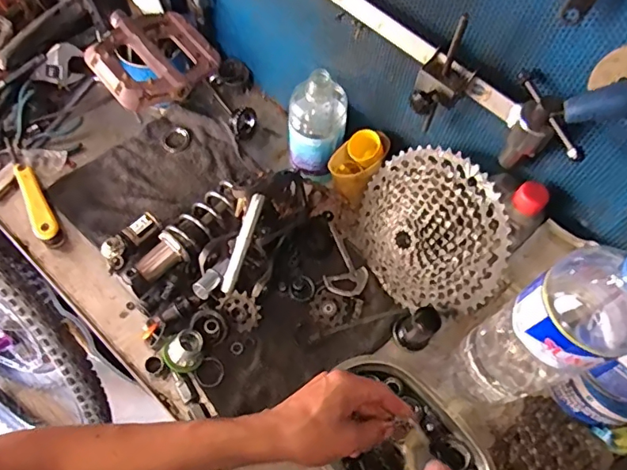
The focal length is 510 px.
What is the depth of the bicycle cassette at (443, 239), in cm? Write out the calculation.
Endpoints: (438, 147), (440, 312)
Real span ≈ 19.1 cm
Apparent span = sqrt((440 - 438)^2 + (312 - 147)^2) = 165 px
Distance = focal length * real span / apparent span = 510 * 19.1 / 165 = 59.0 cm
